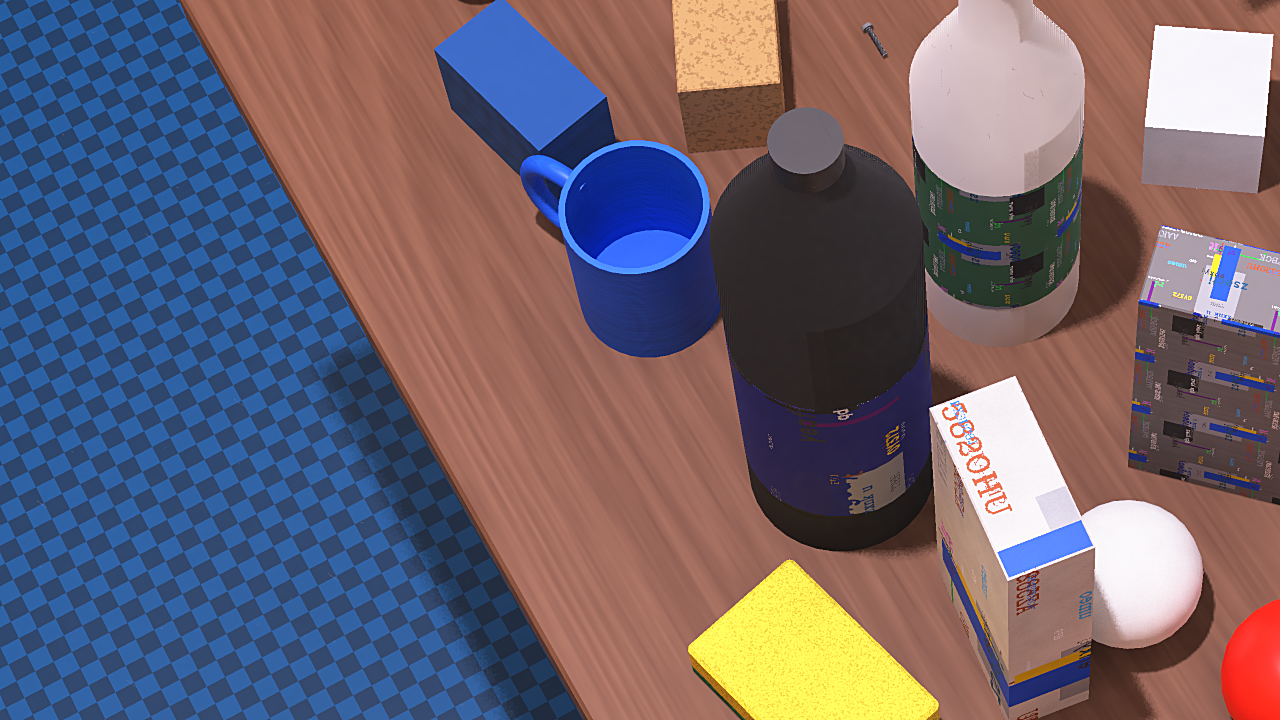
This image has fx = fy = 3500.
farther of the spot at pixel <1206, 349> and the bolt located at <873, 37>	the bolt located at <873, 37>
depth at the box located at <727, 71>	1.68 metres
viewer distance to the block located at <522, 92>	1.69 metres
